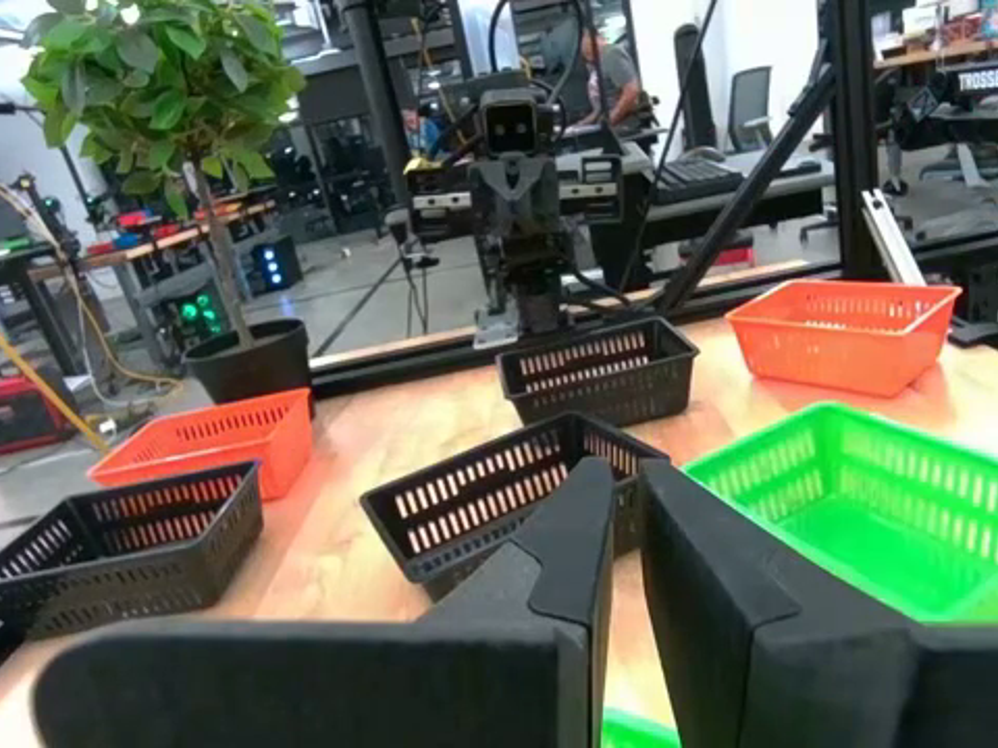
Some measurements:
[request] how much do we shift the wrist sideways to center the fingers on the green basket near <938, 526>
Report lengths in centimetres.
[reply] right 18.5 centimetres
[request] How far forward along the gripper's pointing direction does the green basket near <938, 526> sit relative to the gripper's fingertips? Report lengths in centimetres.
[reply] roughly 20.2 centimetres
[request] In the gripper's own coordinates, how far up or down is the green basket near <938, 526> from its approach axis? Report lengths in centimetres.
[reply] down 13.3 centimetres
